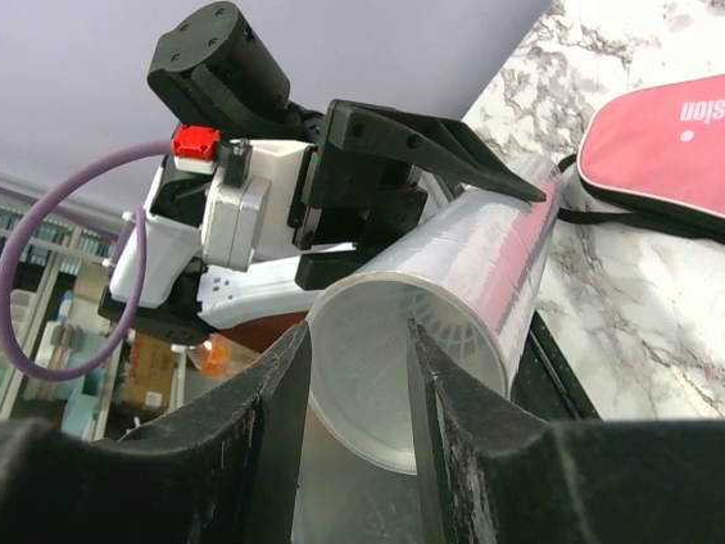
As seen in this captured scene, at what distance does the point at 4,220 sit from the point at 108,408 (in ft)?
3.61

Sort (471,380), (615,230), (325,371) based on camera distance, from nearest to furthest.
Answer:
(471,380) < (325,371) < (615,230)

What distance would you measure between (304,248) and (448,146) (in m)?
0.10

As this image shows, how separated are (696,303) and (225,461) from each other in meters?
0.41

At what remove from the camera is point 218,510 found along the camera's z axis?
66mm

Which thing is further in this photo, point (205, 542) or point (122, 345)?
point (122, 345)

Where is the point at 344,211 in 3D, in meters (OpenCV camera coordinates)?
(-0.011, -0.038, 0.315)

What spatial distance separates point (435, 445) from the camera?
0.08 m

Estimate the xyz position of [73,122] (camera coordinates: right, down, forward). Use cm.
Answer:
(-36.6, -18.9, 64.3)

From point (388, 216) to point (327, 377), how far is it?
6.92 inches

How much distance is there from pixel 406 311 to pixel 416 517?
449mm

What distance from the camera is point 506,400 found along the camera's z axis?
88mm

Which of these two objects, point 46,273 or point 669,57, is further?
point 46,273

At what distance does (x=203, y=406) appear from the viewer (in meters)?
0.09

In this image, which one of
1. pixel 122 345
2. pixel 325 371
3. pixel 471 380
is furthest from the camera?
pixel 122 345

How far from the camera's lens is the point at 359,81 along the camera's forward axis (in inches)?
27.15

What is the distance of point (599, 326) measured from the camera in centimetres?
43.9

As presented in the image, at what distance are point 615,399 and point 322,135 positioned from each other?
1.067ft

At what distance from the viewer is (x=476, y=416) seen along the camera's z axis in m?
0.08

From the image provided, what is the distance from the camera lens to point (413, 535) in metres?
0.55

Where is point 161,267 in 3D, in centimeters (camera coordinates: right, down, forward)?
(-18.6, -0.4, 47.1)

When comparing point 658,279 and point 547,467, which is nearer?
point 547,467

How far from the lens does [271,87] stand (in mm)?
309
